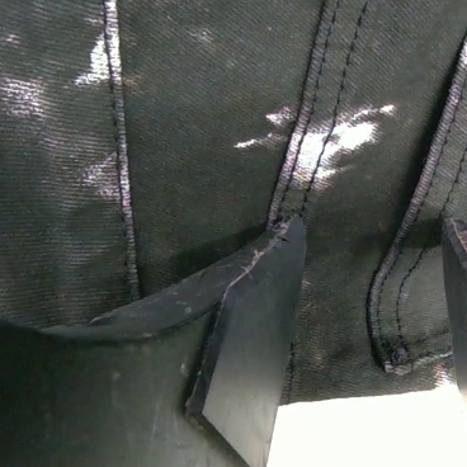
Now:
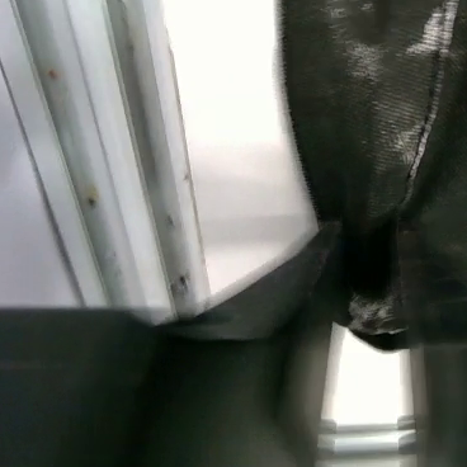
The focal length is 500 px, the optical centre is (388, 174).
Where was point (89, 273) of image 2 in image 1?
out of view
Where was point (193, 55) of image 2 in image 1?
out of view
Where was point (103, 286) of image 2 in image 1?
out of view
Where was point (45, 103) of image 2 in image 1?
out of view
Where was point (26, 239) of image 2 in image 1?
out of view
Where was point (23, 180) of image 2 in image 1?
out of view
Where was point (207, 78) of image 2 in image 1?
out of view
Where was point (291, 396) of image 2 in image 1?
on the gripper
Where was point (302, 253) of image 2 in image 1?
on the gripper
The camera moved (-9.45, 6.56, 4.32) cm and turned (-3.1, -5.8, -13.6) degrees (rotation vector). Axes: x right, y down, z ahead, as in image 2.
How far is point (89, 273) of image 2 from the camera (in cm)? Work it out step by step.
Match in image 1: out of view, so can't triangulate
Estimated depth ≈ 15.2 cm
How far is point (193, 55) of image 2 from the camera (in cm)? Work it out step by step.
Match in image 1: out of view, so can't triangulate
Estimated depth ≈ 11.7 cm
